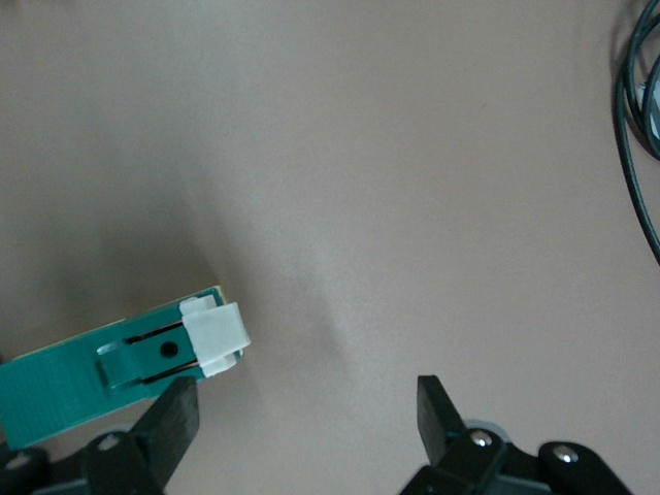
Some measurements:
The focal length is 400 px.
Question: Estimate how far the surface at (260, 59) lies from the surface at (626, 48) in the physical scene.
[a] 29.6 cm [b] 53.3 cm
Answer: a

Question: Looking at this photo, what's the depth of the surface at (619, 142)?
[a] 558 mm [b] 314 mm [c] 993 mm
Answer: b

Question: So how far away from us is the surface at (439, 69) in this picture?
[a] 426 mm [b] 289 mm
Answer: b

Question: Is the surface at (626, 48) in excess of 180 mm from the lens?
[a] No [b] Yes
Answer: b

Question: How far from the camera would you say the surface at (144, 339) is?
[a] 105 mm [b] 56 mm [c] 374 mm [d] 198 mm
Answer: d

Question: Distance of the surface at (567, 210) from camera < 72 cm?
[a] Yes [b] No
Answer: a

